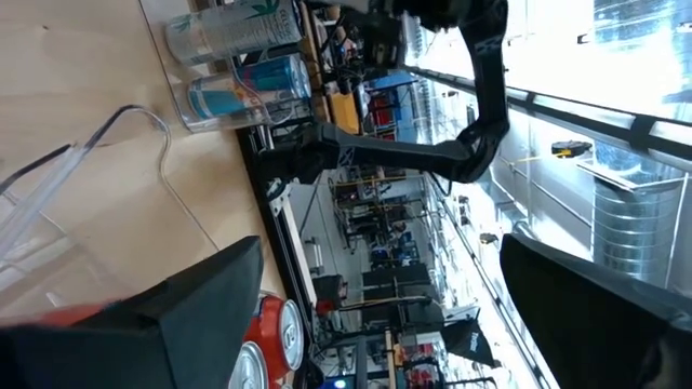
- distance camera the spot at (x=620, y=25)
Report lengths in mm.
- 2258mm.
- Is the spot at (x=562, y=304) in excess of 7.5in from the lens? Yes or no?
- No.
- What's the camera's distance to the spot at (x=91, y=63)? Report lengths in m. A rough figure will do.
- 0.26m.
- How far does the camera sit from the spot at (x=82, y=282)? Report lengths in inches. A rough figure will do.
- 9in.
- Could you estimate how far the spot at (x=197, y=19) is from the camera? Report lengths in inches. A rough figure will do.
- 14in.
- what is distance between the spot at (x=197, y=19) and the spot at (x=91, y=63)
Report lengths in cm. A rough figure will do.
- 13cm.
